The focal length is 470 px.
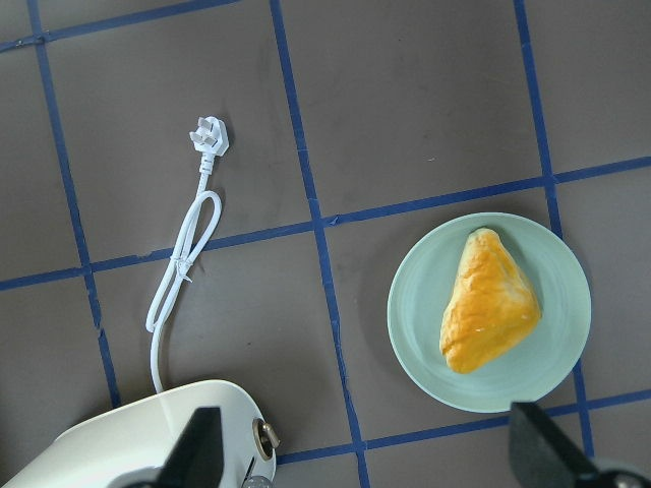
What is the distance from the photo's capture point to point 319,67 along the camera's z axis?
0.473 m

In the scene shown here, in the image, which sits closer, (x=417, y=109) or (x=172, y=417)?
(x=172, y=417)

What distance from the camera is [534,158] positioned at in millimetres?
475

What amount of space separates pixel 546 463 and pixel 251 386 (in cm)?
41.3

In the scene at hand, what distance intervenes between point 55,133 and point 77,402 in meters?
0.284

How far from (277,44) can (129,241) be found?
252 mm

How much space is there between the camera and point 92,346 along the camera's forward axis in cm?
49.7

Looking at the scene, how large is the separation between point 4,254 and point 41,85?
0.180 m

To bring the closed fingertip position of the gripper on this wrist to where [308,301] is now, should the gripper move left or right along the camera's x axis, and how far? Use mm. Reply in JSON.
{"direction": "left", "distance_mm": 35}

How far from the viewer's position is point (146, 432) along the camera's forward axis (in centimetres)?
39.8

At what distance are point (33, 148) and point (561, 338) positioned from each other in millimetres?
576

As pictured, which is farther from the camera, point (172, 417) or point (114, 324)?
point (114, 324)

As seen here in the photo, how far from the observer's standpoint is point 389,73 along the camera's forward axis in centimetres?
47.2

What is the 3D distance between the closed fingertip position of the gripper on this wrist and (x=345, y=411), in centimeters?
35.9

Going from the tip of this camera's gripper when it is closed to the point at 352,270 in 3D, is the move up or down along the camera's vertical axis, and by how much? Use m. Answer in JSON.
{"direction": "up", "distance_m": 0.029}

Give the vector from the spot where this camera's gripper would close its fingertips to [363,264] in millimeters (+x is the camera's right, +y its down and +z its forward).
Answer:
(22, -35, 327)

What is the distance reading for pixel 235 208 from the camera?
1.590 ft

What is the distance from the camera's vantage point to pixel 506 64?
0.469 m

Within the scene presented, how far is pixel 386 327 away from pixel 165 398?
0.234 metres

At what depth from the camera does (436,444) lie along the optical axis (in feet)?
1.634

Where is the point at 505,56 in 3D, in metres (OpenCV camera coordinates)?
(0.173, -0.184, 0.469)

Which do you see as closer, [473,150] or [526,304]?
[526,304]

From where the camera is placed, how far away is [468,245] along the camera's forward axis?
463 millimetres

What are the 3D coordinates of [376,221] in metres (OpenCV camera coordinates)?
(0.047, -0.020, 0.483)

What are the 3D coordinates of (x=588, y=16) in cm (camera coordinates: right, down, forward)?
(25.5, -22.3, 46.4)
